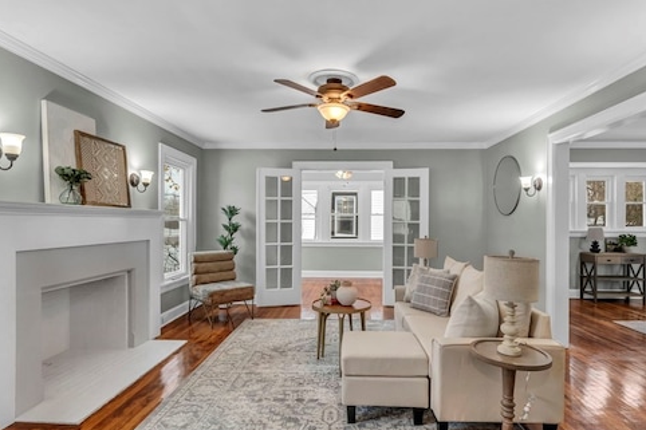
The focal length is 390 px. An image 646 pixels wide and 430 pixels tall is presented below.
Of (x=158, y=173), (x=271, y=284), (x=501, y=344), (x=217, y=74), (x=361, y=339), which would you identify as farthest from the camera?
(x=271, y=284)

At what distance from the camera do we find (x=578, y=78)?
3.25 metres

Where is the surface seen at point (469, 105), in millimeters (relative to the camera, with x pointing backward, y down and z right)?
(-4130, -1171, 1574)

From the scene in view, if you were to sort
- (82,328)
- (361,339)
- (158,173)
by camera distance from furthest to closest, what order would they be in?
1. (158,173)
2. (82,328)
3. (361,339)

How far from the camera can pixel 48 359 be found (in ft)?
12.3

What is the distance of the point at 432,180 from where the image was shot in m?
6.23

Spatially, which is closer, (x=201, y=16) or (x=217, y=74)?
(x=201, y=16)

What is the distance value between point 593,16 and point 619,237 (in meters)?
5.35

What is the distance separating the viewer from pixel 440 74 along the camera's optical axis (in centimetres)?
326

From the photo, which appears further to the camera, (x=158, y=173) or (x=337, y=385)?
(x=158, y=173)

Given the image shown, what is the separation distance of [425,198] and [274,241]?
2.47 meters

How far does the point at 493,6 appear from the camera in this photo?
2.21 metres

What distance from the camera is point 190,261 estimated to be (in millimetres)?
5230

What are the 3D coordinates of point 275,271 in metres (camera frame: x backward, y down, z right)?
(-6.19, 0.88, -0.72)

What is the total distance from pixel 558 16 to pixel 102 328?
4.66 meters

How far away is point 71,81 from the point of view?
11.4ft

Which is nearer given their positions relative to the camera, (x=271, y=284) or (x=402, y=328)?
(x=402, y=328)

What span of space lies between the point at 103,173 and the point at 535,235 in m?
4.62

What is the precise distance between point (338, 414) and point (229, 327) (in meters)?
2.56

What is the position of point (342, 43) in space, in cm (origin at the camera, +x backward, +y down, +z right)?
(-271, -117, 14)

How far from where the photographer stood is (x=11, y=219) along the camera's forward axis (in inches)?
105

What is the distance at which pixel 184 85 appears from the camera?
3689 mm

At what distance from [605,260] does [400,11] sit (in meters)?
5.85
